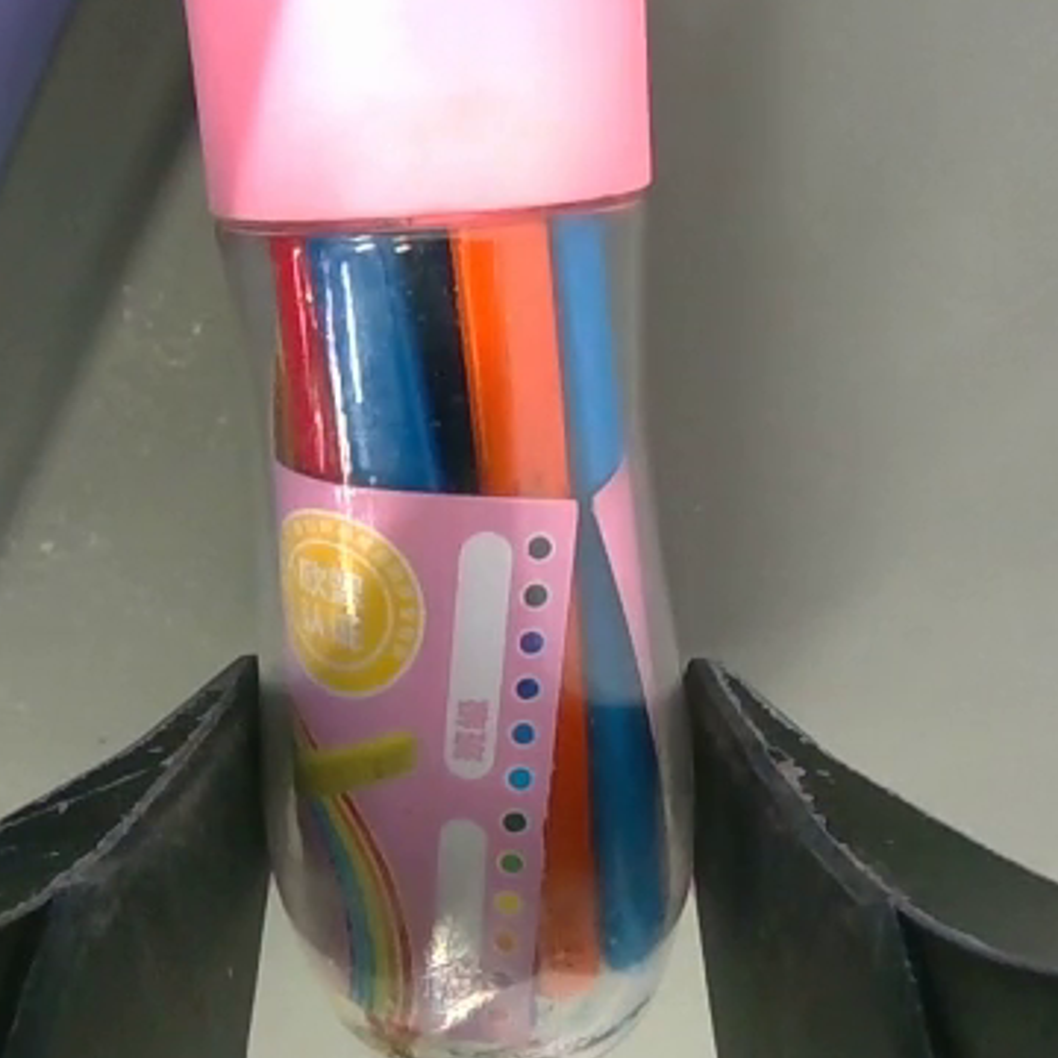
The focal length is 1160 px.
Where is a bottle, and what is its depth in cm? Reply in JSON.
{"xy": [415, 13], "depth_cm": 9.7}
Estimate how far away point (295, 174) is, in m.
0.101
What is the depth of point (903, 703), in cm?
16.3
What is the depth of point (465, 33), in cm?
9.8
